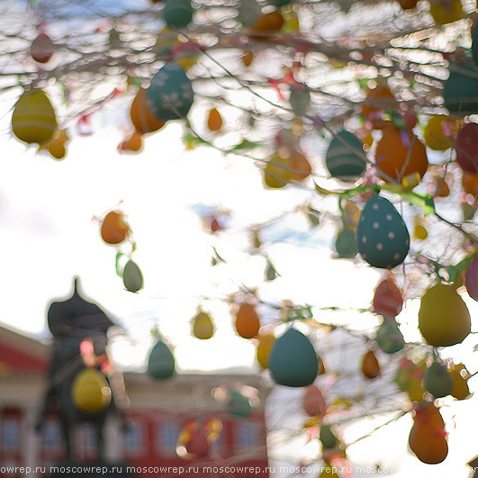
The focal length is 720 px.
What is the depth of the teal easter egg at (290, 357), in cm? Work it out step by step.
Endpoints: (293, 327), (293, 387)
Actual size: about 24.8 cm
Size in pixels = 387 - 327 = 60 px
Distance = focal length * actual size / size in pixels = 720 * 24.8 / 60 = 297.6 cm
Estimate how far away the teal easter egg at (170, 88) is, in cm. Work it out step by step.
Endpoints: (170, 63), (170, 121)
Actual size: about 24.1 cm
Size in pixels = 121 - 63 = 58 px
Distance = focal length * actual size / size in pixels = 720 * 24.1 / 58 = 299.2 cm
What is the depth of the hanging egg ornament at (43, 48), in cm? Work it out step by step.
Endpoints: (42, 32), (42, 64)
Actual size: about 13.4 cm
Size in pixels = 64 - 32 = 32 px
Distance = focal length * actual size / size in pixels = 720 * 13.4 / 32 = 301.5 cm
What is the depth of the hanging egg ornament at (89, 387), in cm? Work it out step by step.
Endpoints: (91, 367), (91, 413)
Actual size: about 33.4 cm
Size in pixels = 413 - 367 = 46 px
Distance = focal length * actual size / size in pixels = 720 * 33.4 / 46 = 522.8 cm
